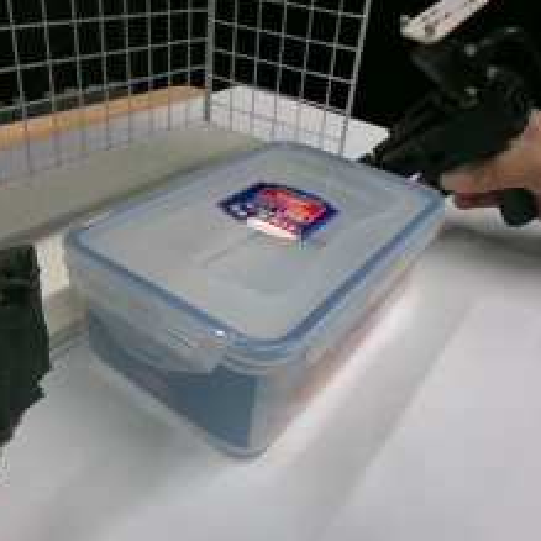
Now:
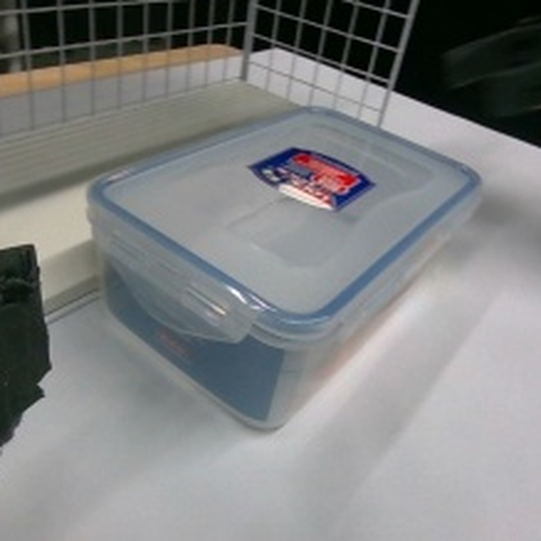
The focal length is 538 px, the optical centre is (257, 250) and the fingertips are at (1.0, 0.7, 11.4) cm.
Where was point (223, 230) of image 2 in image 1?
[193, 267]
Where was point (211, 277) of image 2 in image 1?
[182, 312]
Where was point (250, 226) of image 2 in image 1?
[220, 261]
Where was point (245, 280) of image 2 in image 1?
[216, 313]
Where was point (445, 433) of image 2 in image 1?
[424, 449]
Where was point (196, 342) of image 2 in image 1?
[174, 375]
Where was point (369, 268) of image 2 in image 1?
[335, 293]
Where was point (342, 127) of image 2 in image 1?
[307, 158]
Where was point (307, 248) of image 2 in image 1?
[274, 278]
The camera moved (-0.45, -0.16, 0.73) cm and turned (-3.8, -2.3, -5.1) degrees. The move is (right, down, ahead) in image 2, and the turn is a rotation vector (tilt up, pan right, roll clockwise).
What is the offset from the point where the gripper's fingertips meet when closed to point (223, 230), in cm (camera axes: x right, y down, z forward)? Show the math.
Same point in image 1: (193, 267)
Lens distortion: small
Corrected for the turn = (193, 267) rotated by (3.8, 2.3, 5.1) degrees = (215, 227)
Disparity in x = 215 - 223 = -8 px, too small to triangulate
Depth: about 21.5 cm
Right of the camera = (x - centre x) * depth / focal length = (223 - 257) * 21.5 / 538 = -1.4 cm
Down from the camera = (y - centre y) * depth / focal length = (230 - 250) * 21.5 / 538 = -0.8 cm
From the fingertips = (right, down, depth) - fingertips = (-1.4, -0.8, 21.5) - (1.0, 0.7, 11.4) = (-2.4, -1.5, 10.1) cm
Between the fingers? no
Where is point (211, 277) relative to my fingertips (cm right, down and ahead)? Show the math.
Same point in image 1: (182, 312)
Lens distortion: small
Corrected for the turn = (182, 312) rotated by (3.8, 2.3, 5.1) degrees = (201, 270)
Disparity in x = 201 - 211 = -10 px
Pixels from centre = 201 - 257 = -56 px
Depth = (focal length * move right - pixels from centre * move ahead) / disparity = (538 * (-0.45) - (-56) * 0.73) / (-10) = (-242.1 - (-40.88)) / (-10) = -201.22 / (-10) = 20.1 cm
Right of the camera = (x - centre x) * depth / focal length = (211 - 257) * 20.1 / 538 = -1.7 cm
Down from the camera = (y - centre y) * depth / focal length = (277 - 250) * 20.1 / 538 = 1.0 cm
From the fingertips = (right, down, depth) - fingertips = (-1.7, 1.0, 20.1) - (1.0, 0.7, 11.4) = (-2.7, 0.3, 8.7) cm
Between the fingers? no
